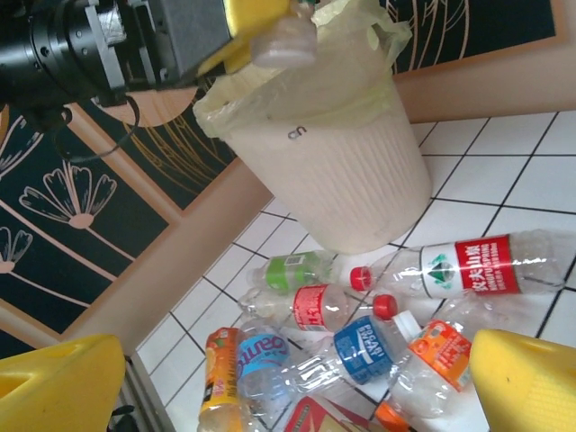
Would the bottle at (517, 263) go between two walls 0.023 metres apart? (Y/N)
N
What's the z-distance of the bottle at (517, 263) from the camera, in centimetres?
About 34.1 centimetres
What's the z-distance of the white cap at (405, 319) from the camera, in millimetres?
About 379 millimetres
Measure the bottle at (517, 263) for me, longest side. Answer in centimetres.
About 22.0 centimetres
